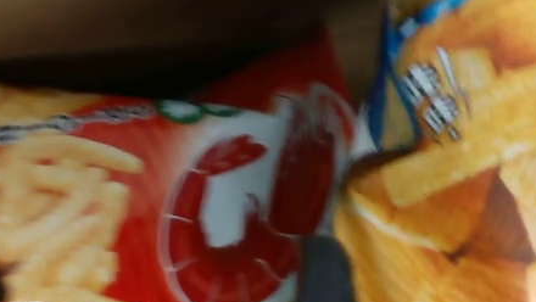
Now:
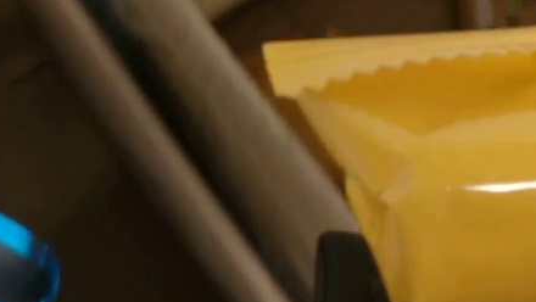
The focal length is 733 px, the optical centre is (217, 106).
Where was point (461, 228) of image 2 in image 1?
out of view
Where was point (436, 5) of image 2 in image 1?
out of view
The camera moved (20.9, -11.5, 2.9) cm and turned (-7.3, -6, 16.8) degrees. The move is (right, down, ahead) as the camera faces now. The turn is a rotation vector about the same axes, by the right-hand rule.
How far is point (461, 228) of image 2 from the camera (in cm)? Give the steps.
In image 1: out of view, so can't triangulate
Depth by eye ≈ 11.5 cm
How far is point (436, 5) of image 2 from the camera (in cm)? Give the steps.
In image 1: out of view, so can't triangulate
Depth by eye ≈ 38.1 cm
